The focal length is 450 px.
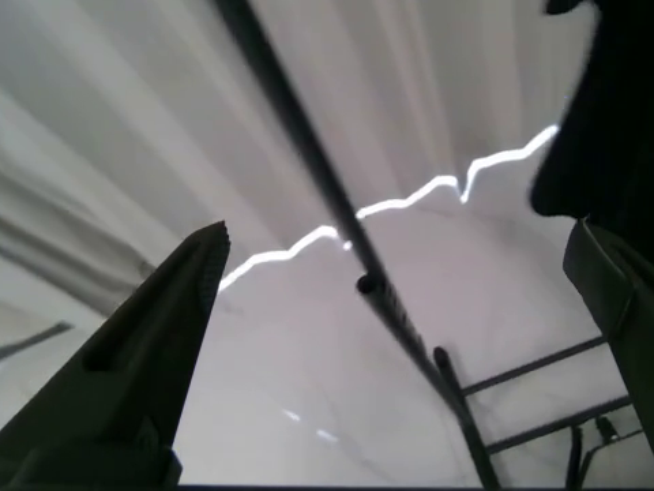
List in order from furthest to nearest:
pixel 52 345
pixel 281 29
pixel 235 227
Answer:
pixel 52 345
pixel 235 227
pixel 281 29

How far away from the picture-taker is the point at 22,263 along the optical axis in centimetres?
127.3

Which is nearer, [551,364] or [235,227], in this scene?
[551,364]

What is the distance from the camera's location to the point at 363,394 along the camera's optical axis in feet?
3.842

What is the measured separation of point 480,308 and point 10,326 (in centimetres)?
158.8

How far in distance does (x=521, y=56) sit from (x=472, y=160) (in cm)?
34.3

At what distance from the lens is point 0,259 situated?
1.226 meters

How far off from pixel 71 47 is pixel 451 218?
41.00 inches

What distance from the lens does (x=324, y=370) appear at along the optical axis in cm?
124.9

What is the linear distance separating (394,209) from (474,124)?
36.4 centimetres

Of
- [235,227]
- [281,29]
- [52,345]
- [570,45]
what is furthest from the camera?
[52,345]

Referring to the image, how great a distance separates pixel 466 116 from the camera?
1262mm

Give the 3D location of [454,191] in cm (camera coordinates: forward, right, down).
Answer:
(139.7, 41.0, -17.2)

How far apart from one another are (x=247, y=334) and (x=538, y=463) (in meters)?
0.883

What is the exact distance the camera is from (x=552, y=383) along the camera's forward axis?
1.005 meters

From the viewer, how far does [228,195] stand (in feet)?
4.259

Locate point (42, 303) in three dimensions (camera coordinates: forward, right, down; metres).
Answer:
(1.393, -0.852, 0.175)

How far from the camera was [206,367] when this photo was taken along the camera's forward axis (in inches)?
55.15

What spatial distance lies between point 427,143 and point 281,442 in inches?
36.89

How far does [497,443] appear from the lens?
0.980 meters

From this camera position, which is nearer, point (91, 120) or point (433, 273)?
point (91, 120)

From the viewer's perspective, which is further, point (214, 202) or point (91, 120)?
point (214, 202)

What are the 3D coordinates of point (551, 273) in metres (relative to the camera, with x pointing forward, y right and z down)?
(1.147, 0.603, 0.076)
